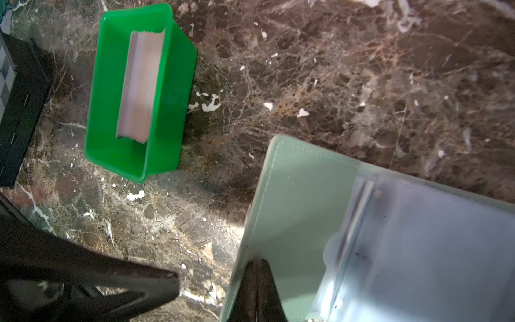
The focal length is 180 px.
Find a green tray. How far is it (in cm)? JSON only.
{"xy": [156, 160], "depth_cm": 15.2}
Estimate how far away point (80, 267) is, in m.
0.072
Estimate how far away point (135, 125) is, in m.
0.154
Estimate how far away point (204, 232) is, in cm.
17.1
